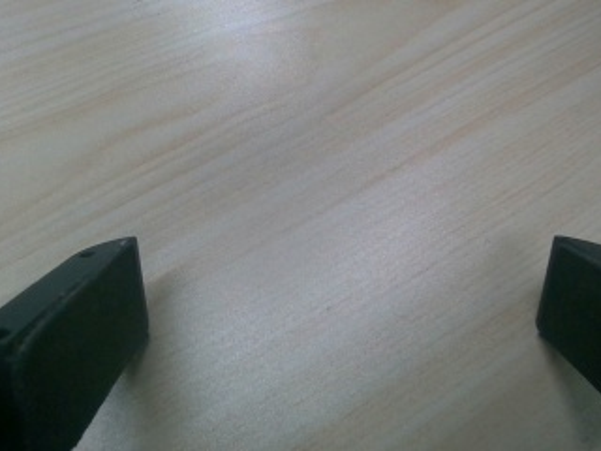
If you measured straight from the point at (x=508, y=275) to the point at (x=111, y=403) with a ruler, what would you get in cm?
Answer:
10.4 cm
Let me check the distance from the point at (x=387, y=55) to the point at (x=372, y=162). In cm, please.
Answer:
4.6 cm
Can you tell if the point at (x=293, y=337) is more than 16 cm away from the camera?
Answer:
nope
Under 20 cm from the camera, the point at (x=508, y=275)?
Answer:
yep
